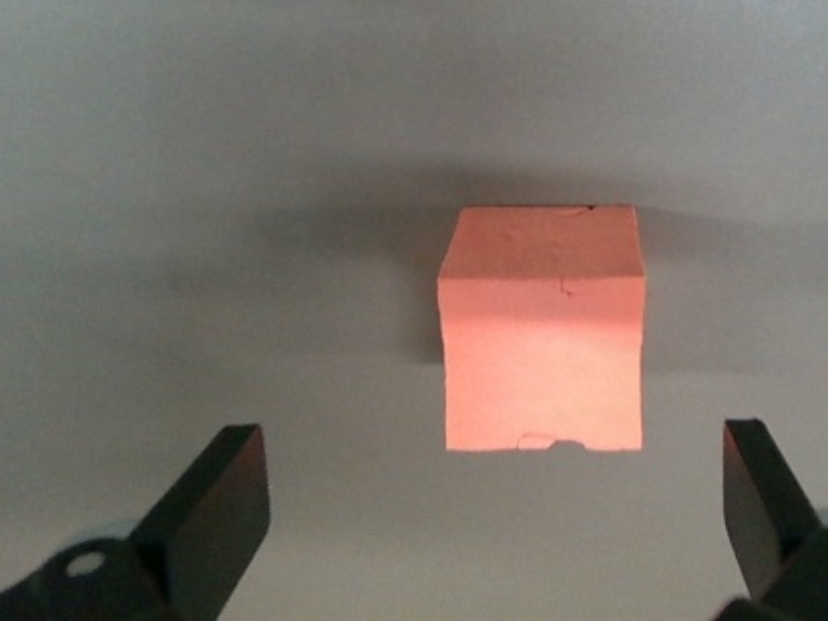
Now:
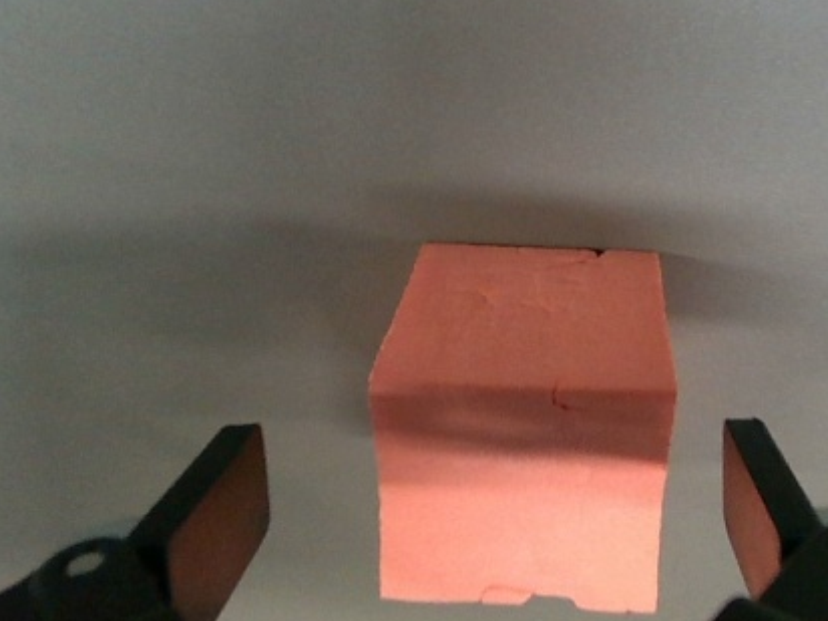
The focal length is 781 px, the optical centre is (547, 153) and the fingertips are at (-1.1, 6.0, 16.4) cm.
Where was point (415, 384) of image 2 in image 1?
[466, 284]
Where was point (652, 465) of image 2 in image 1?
[632, 335]
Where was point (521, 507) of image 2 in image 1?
[544, 371]
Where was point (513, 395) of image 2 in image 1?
[534, 289]
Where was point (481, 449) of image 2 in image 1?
[514, 328]
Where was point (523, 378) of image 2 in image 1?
[540, 279]
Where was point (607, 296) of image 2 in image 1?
[598, 231]
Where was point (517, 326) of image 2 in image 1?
[534, 251]
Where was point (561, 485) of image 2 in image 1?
[570, 354]
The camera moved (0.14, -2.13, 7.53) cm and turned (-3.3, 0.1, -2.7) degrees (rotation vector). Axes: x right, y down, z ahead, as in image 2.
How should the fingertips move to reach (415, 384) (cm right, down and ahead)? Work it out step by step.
In image 1: (466, 284)
Lens distortion: small
Corrected for the turn = (466, 284) rotated by (3.3, -0.1, 2.7) degrees = (460, 234)
Disparity in y = 234 - 384 = -150 px
Pixels from centre = 234 - 153 = 81 px
Depth = (focal length * move down - pixels from centre * move ahead) / disparity = (781 * (-2.13) - 81 * 7.53) / (-150) = (-1663.53 - 609.93) / (-150) = -2273.46 / (-150) = 15.2 cm
Right of the camera = (x - centre x) * depth / focal length = (415 - 547) * 15.2 / 781 = -2.6 cm
Down from the camera = (y - centre y) * depth / focal length = (384 - 153) * 15.2 / 781 = 4.5 cm
From the fingertips = (right, down, depth) - fingertips = (-2.6, 4.5, 15.2) - (-1.1, 6.0, 16.4) = (-1.5, -1.5, -1.2) cm
Between the fingers? maybe
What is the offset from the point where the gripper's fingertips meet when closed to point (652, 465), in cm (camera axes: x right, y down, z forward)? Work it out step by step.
In image 1: (632, 335)
Lens distortion: small
Corrected for the turn = (632, 335) rotated by (3.3, -0.1, 2.7) degrees = (622, 292)
Disparity in y = 292 - 465 = -173 px
Pixels from centre = 292 - 153 = 139 px
Depth = (focal length * move down - pixels from centre * move ahead) / disparity = (781 * (-2.13) - 139 * 7.53) / (-173) = (-1663.53 - 1046.67) / (-173) = -2710.2 / (-173) = 15.7 cm
Right of the camera = (x - centre x) * depth / focal length = (652 - 547) * 15.7 / 781 = 2.1 cm
Down from the camera = (y - centre y) * depth / focal length = (465 - 153) * 15.7 / 781 = 6.3 cm
From the fingertips = (right, down, depth) - fingertips = (2.1, 6.3, 15.7) - (-1.1, 6.0, 16.4) = (3.2, 0.3, -0.7) cm
Between the fingers? maybe
